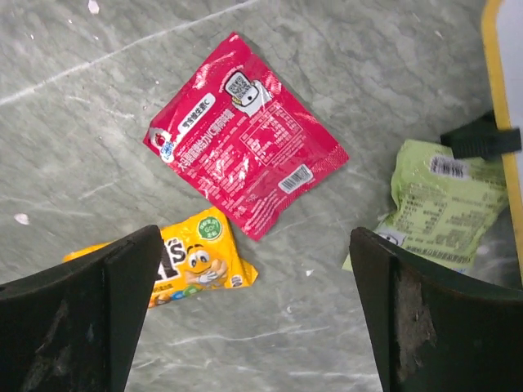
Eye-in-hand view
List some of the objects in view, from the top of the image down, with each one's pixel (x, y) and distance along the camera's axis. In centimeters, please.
- red snack packet: [234, 132]; 20.1 cm
- black plastic clip: [481, 137]; 16.8 cm
- green snack packet: [445, 205]; 19.5 cm
- yellow candy packet: [199, 253]; 21.4 cm

